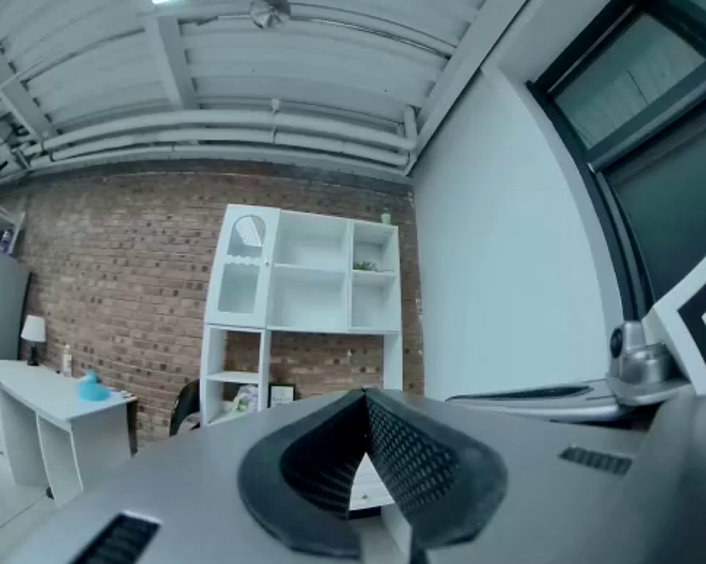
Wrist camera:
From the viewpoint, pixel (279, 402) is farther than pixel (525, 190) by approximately 34 cm.
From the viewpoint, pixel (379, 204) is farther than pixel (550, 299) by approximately 103 cm.
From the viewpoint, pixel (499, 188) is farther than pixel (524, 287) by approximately 13 cm.
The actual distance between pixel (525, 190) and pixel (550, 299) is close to 49 cm.
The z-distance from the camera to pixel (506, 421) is 6 cm.
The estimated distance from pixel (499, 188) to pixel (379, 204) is 94 cm.
